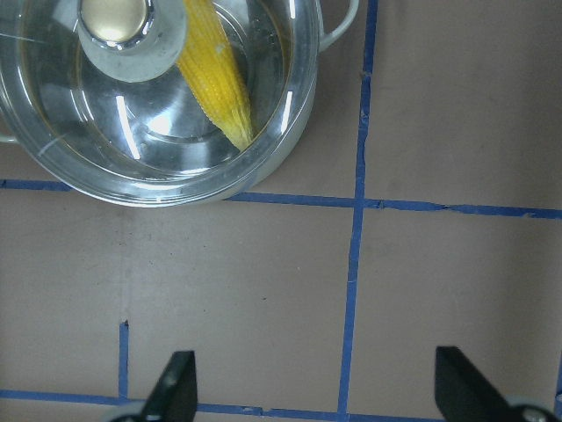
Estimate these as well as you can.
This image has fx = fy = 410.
Ignoring left-right and up-down, how far ahead of the fingers along the gripper's axis is the pot at x=290, y=133?
6.0 inches
Vertically, in the gripper's view, how far is the pot at x=290, y=133 from the jaws' center line?
up 3.9 inches
